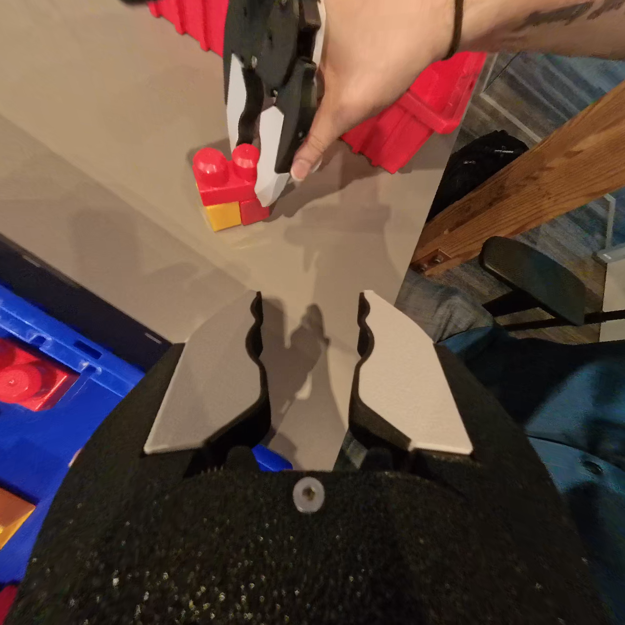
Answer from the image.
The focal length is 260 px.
I'd like the distance from the camera to the red bin at pixel (416, 115). (in cm) Digits only.
=> 29.0
How far into the scene is the beige table at pixel (118, 169), counting from the camera (cm)? Digits only.
=> 27.2
What's the camera depth reading for the wooden beam at pixel (524, 189) (cm)? Digits only.
=> 79.1
What's the range from the camera to the red two-stud block at pixel (225, 179) (cm)? Digits only.
=> 22.8
Where along the depth axis is the point at (466, 251), counting from the camera (cm)? Digits only.
=> 109.5
Using depth, how far is the wooden beam at pixel (524, 189) from the small yellow block at pixel (223, 216) (cm)? Digits only.
=> 94.0
